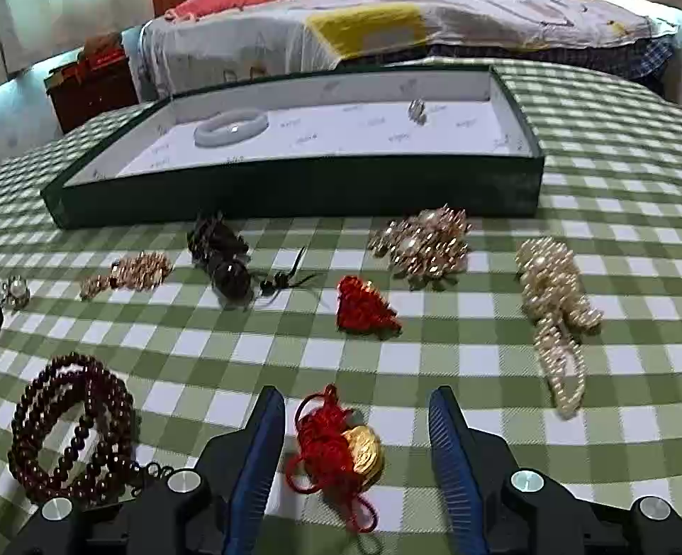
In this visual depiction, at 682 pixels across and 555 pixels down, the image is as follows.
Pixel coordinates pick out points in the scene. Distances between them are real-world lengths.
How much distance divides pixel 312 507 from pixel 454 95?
0.362m

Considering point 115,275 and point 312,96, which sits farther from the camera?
point 312,96

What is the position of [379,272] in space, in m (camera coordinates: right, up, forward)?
(0.017, 0.002, 0.196)

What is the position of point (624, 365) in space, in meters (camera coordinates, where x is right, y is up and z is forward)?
(0.105, -0.032, 0.136)

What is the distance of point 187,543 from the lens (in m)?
0.062

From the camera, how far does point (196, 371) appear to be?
163 mm

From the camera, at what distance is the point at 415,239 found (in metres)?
0.190

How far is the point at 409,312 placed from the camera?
0.572ft

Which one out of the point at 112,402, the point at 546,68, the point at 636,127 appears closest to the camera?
the point at 112,402

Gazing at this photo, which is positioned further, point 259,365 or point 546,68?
point 546,68

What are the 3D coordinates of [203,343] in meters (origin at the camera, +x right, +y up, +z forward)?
(-0.058, -0.027, 0.175)

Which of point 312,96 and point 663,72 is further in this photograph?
point 663,72

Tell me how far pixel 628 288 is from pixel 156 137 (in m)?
0.422

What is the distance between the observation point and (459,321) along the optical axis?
0.548 ft

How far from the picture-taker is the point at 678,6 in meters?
0.970

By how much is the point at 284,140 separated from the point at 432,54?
0.518 metres

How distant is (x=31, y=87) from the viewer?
1873 millimetres

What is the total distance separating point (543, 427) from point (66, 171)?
1.155 ft

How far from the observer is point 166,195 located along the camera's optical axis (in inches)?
9.68

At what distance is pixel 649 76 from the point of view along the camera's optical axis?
1.124 meters

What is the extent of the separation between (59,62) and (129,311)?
2577 mm

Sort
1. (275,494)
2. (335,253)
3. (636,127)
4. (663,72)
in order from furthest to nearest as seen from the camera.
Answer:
(663,72), (636,127), (335,253), (275,494)

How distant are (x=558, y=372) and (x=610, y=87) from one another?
1.727 feet
